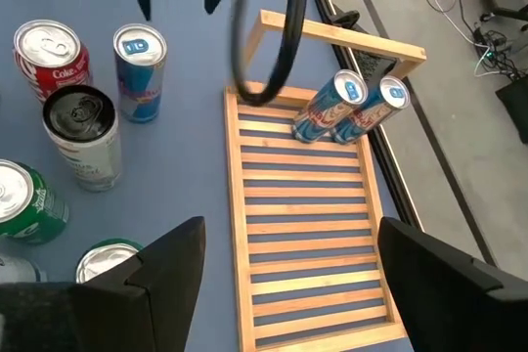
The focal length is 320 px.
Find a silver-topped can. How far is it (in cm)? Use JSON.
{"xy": [112, 250], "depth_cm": 26.9}
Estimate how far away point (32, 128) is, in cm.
38.5
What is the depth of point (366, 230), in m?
0.520
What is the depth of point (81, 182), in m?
0.359
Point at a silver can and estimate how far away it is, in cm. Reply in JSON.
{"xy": [80, 118], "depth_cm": 26.6}
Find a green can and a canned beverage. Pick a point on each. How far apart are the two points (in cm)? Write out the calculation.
Green can: at (4, 201), depth ~ 25.0 cm
Canned beverage: at (139, 40), depth ~ 33.6 cm
Gap across the image ~ 18.2 cm
Depth gap = 33.6 - 25.0 = 8.6 cm
Distance = sqrt(gap across the image**2 + depth gap**2) = sqrt(18.2**2 + 8.6**2) = 20.1 cm
